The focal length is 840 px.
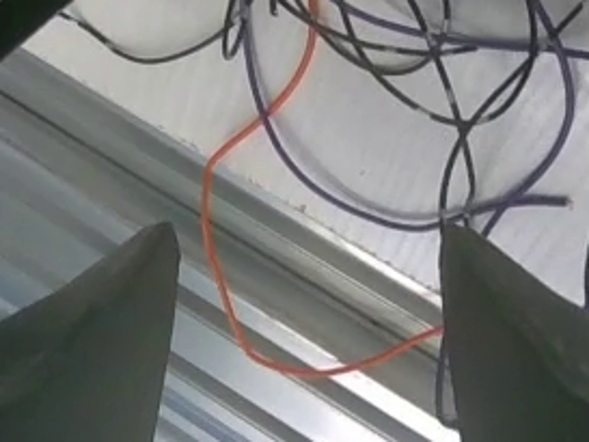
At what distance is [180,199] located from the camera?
10.26 inches

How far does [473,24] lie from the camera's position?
0.193m

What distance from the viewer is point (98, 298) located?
0.101 meters

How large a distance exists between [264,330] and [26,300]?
9.6 centimetres

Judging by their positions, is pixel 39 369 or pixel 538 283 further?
pixel 538 283

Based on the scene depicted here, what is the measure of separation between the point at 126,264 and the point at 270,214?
0.444 feet

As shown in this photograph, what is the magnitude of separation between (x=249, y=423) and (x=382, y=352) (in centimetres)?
6.5

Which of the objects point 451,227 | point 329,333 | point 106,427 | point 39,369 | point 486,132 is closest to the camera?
point 39,369

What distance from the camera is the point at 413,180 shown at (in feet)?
0.728

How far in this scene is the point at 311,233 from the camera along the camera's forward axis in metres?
0.246

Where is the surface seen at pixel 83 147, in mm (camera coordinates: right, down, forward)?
(-67, -23, 266)

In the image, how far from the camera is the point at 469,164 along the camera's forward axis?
21.3cm

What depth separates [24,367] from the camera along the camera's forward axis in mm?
80

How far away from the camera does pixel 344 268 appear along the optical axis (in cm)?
24.8

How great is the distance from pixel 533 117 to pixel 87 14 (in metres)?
0.128

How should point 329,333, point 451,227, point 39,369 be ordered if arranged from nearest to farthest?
1. point 39,369
2. point 451,227
3. point 329,333

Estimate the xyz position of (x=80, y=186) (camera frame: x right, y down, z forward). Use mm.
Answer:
(-69, -12, 274)

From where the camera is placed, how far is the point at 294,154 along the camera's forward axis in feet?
0.765

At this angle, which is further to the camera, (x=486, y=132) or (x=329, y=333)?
(x=329, y=333)

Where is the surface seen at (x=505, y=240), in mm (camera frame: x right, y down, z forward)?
(55, 5, 221)

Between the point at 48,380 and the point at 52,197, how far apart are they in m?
0.211

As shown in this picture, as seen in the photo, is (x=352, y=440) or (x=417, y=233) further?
(x=352, y=440)
